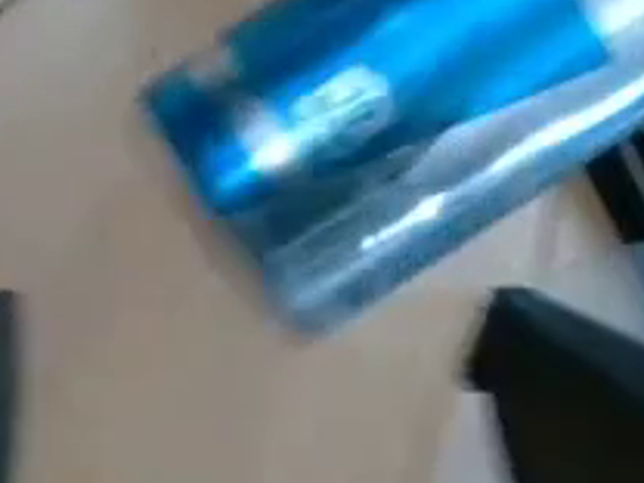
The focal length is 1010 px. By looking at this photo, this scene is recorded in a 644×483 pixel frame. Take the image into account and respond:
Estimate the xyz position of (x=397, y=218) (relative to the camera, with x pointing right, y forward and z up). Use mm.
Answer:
(10, 151, 4)

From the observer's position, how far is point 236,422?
0.260 m

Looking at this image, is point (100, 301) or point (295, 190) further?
point (100, 301)

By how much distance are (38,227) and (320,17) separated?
0.321 feet

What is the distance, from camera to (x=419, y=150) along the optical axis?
5.85 inches

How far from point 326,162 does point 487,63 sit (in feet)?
0.087

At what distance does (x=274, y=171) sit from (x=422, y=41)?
0.028 m

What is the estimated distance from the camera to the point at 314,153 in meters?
0.145

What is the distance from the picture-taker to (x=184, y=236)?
0.258m

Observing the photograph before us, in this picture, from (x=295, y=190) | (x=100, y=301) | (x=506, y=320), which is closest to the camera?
(x=506, y=320)

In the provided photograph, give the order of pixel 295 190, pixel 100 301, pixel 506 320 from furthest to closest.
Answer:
pixel 100 301
pixel 295 190
pixel 506 320

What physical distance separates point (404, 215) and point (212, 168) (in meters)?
0.029

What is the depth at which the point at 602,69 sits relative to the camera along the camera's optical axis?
0.151 m

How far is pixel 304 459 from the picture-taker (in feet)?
0.924

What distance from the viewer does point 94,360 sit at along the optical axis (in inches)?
8.72

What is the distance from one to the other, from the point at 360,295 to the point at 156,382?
9.7cm

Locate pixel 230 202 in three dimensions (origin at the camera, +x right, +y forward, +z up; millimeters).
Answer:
(-14, 145, 6)

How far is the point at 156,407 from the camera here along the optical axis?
23.5cm

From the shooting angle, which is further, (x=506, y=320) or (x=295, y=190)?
(x=295, y=190)

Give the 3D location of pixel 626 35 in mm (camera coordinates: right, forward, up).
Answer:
(42, 150, 30)

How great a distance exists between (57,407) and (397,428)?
0.473 feet

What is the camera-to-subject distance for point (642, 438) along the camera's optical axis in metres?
0.087
